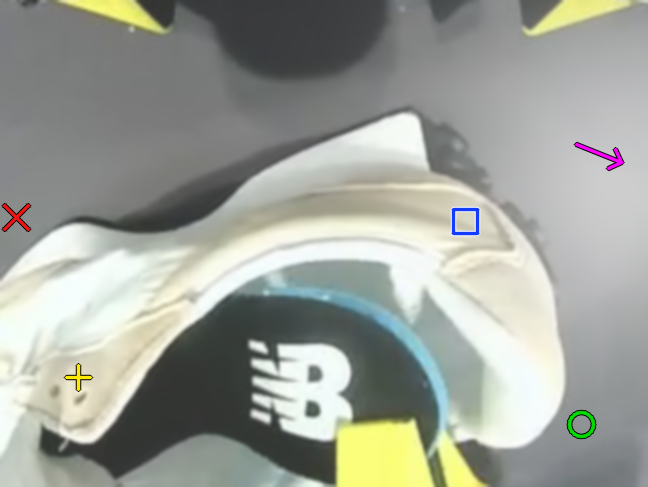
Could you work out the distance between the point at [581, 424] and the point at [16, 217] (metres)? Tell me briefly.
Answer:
~0.339 m
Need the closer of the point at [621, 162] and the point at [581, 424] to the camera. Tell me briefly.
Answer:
The point at [621, 162] is the nearer one.
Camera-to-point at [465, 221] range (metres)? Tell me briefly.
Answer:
0.118 m.
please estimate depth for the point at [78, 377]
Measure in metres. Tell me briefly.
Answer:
I'd say 0.110 m.
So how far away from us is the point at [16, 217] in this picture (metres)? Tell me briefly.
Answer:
Around 0.195 m.
